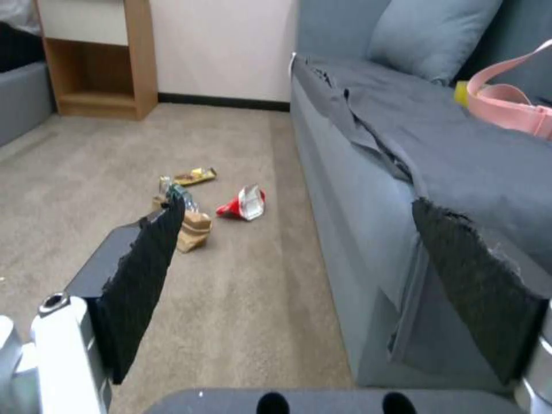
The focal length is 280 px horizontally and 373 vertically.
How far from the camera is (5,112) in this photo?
110.5 centimetres

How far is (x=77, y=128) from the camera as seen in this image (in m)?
1.31

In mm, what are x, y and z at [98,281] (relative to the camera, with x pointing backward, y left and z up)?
(-76, 49, -15)

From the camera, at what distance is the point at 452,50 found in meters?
0.94

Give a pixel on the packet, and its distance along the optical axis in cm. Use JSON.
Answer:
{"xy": [242, 206], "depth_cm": 86.1}

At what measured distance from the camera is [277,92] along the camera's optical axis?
180.1cm

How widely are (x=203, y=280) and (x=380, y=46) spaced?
1183mm

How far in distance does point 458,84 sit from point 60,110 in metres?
1.75

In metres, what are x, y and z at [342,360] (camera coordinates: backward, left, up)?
(-0.554, -0.130, -0.225)

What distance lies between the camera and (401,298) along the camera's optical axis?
36.2 cm

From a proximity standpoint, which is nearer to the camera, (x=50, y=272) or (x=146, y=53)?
(x=50, y=272)

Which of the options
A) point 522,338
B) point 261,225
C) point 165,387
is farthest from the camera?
point 261,225

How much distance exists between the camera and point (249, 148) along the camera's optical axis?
1.33 m

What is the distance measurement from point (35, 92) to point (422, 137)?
1599 mm

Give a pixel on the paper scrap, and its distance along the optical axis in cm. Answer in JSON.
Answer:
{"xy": [193, 230], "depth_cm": 75.6}

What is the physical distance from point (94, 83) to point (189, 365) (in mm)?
1648

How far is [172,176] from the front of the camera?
1.05 metres

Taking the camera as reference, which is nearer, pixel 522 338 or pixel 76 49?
pixel 522 338

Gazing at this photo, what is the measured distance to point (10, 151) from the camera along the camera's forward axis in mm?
1080
